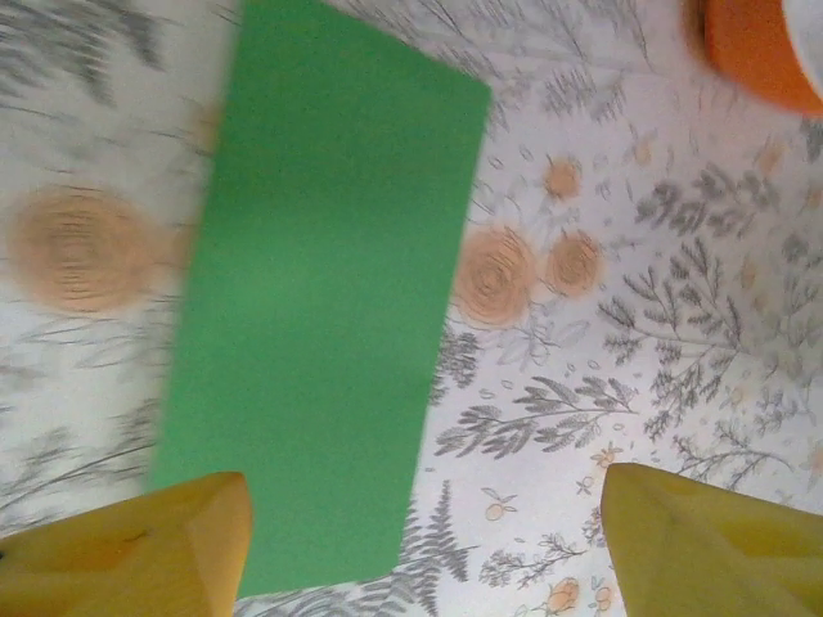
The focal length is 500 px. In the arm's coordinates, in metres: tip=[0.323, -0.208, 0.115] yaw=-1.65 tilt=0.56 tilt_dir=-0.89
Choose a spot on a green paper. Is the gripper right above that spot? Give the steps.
Green paper: at (329, 238)
Where the gripper would land: (316, 388)
Offset right in the image: about 0.008 m
Offset up in the image: about 0.054 m
Image right, in the arm's axes = (cos(yaw), sin(yaw)) = (cos(-1.65), sin(-1.65)) = (-0.079, -0.997)
Image up, in the arm's axes = (-sin(yaw), cos(yaw)) = (0.997, -0.079)
Move = offset right * image right + offset up * image up = 0.008 * (-0.079, -0.997) + 0.054 * (0.997, -0.079) = (0.053, -0.012) m
Target = tip + move = (0.323, -0.208) + (0.053, -0.012) = (0.376, -0.220) m
Length of the move = sqrt(0.053^2 + (-0.012)^2) = 0.054 m
Lined up (within 0.02 m)? 0.054 >= 0.02, so no
